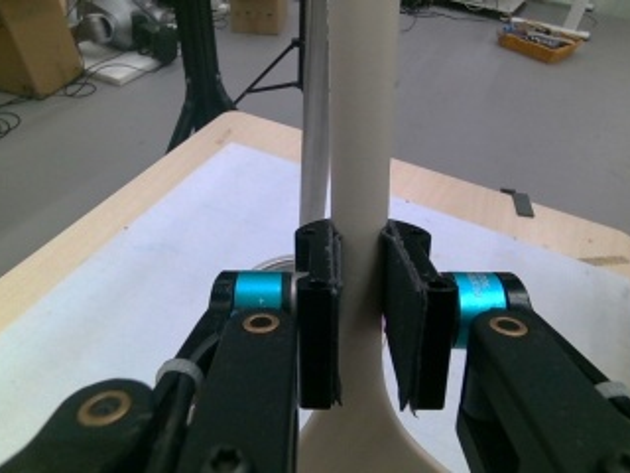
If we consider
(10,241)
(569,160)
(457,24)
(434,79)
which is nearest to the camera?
(10,241)

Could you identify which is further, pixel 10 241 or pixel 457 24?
pixel 457 24

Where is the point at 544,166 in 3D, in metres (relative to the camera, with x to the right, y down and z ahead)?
(0.946, -0.288, 1.749)

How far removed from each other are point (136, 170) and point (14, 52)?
77.8cm

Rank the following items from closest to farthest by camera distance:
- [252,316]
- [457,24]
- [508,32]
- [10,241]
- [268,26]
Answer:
[252,316]
[10,241]
[268,26]
[508,32]
[457,24]

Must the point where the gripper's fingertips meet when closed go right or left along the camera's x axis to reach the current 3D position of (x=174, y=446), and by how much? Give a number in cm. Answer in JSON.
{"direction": "left", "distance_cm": 2.8}

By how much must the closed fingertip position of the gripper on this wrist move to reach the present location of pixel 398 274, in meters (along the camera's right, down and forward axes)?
(0.007, 0.000, -0.028)

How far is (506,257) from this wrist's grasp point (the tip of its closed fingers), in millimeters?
400

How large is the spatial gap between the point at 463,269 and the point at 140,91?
6.319 ft

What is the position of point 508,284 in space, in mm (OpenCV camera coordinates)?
(36, 9, 78)

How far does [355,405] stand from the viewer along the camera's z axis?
0.330 feet

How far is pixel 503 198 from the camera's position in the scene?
55.9cm

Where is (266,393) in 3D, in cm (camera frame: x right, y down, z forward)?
(-0.6, 2.0, 5.4)

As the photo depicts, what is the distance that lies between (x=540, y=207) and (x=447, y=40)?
2.529 metres

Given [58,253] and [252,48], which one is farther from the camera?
[252,48]

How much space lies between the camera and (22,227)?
1321 millimetres

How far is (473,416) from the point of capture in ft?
0.241

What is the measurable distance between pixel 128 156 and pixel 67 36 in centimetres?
77.2

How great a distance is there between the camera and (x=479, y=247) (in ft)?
1.534

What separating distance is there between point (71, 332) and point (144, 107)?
1.714 m

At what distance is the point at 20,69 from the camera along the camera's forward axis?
1778 millimetres

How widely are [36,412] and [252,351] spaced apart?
344mm

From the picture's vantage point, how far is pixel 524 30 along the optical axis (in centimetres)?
272.9

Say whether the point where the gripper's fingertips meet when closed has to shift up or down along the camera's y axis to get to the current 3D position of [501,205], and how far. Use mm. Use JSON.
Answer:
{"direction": "up", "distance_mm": 47}

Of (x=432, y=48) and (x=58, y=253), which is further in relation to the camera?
(x=432, y=48)

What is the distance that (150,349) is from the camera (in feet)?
1.180

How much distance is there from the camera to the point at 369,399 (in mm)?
100
